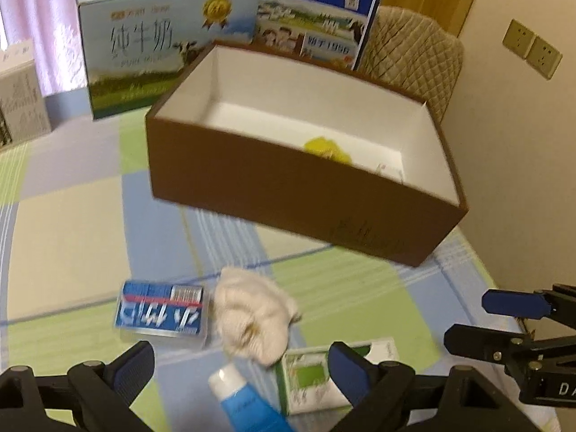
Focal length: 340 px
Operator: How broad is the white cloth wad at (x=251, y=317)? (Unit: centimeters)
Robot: 7.0 centimeters
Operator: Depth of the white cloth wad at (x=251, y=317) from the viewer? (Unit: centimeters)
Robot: 27.1 centimeters
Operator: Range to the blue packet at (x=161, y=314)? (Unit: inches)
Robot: 11.2 inches
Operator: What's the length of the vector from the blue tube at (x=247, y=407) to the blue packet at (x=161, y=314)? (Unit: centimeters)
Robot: 10.7 centimeters
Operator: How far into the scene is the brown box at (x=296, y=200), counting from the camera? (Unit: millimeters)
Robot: 340 millimeters
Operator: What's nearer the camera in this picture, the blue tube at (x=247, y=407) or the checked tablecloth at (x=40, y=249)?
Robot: the blue tube
